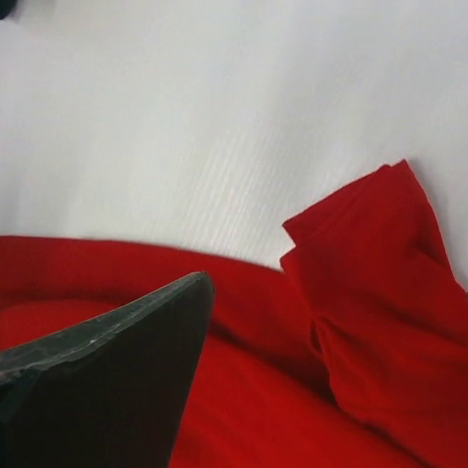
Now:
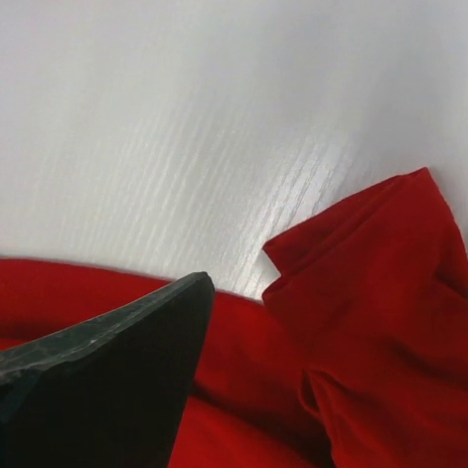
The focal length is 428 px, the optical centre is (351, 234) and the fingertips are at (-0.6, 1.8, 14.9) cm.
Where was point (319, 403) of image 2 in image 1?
[322, 346]
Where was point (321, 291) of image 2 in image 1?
[326, 257]
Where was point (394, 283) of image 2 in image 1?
[381, 250]
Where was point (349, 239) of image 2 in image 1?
[347, 216]
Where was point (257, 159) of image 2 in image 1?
[281, 157]
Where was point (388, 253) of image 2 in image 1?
[375, 226]
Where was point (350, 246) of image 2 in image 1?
[348, 222]
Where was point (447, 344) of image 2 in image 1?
[424, 300]
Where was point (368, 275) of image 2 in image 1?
[361, 244]
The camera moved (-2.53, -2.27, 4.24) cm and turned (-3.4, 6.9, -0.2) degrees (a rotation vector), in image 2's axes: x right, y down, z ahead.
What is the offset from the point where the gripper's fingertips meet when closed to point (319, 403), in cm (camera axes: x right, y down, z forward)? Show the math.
In image 1: (322, 346)
Lens distortion: small
Corrected for the turn = (322, 346) rotated by (3.4, -6.9, 0.2) degrees = (270, 321)
Disparity in y = 321 - 403 = -82 px
Pixels from centre = 321 - 234 = 87 px
Depth = (focal length * move down - pixels from centre * move ahead) / disparity = (428 * (-2.27) - 87 * 4.24) / (-82) = (-971.56 - 368.88) / (-82) = -1340.44 / (-82) = 16.3 cm
Right of the camera = (x - centre x) * depth / focal length = (319 - 351) * 16.3 / 428 = -1.2 cm
Down from the camera = (y - centre y) * depth / focal length = (403 - 234) * 16.3 / 428 = 6.4 cm
Offset = (right, down, depth) - fingertips = (-1.2, 6.4, 16.3) - (-0.6, 1.8, 14.9) = (-0.6, 4.6, 1.4) cm
If I closed now, would that point be between the fingertips? no
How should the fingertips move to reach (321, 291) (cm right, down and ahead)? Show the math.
In image 1: (326, 257)
Lens distortion: small
Corrected for the turn = (326, 257) rotated by (3.4, -6.9, 0.2) degrees = (274, 232)
Disparity in y = 232 - 291 = -59 px
Pixels from centre = 232 - 234 = -2 px
Depth = (focal length * move down - pixels from centre * move ahead) / disparity = (428 * (-2.27) - (-2) * 4.24) / (-59) = (-971.56 - (-8.48)) / (-59) = -963.08 / (-59) = 16.3 cm
Right of the camera = (x - centre x) * depth / focal length = (321 - 351) * 16.3 / 428 = -1.1 cm
Down from the camera = (y - centre y) * depth / focal length = (291 - 234) * 16.3 / 428 = 2.2 cm
Offset = (right, down, depth) - fingertips = (-1.1, 2.2, 16.3) - (-0.6, 1.8, 14.9) = (-0.5, 0.4, 1.4) cm
If I closed now, would that point be between the fingertips? maybe
